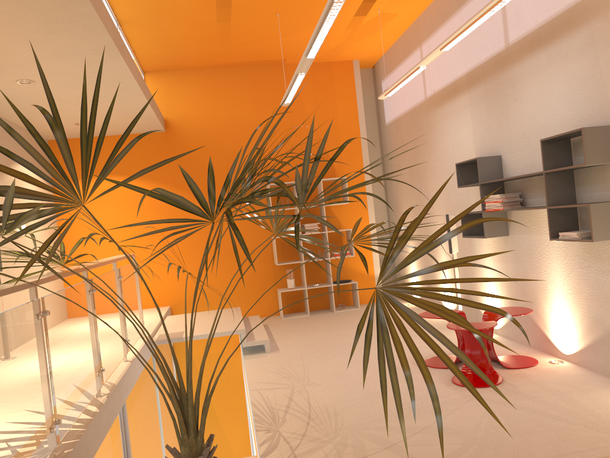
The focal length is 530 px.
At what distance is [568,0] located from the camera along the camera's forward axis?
399 cm

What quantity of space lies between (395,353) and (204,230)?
3835 millimetres

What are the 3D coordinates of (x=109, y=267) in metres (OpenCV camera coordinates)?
(-2.88, 0.57, 7.77)

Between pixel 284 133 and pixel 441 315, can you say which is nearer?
pixel 441 315

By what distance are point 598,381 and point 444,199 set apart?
3077mm

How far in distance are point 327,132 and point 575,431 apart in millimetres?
2436

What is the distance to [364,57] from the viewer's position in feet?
27.1

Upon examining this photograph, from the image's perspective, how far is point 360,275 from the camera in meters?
8.36

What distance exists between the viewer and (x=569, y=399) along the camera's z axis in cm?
362

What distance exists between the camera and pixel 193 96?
26.1ft

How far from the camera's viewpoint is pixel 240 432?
26.4 feet

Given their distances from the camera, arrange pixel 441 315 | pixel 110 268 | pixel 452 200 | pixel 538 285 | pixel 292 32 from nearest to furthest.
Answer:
pixel 441 315 < pixel 538 285 < pixel 452 200 < pixel 292 32 < pixel 110 268

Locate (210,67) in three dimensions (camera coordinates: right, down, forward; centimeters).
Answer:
(-142, -243, 794)

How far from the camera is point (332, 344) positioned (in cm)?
590

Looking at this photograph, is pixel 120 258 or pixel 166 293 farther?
pixel 166 293

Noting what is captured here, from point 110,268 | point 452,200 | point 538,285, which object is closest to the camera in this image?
point 538,285

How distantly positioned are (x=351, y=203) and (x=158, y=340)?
3.88m

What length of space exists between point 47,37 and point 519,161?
4066 millimetres

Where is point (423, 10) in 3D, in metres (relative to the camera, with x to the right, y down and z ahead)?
(1.47, -2.71, 6.55)

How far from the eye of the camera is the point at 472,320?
242 inches

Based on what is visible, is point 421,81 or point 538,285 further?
point 421,81

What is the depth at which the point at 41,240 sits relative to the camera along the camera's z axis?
695cm

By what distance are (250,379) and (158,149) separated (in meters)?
4.30
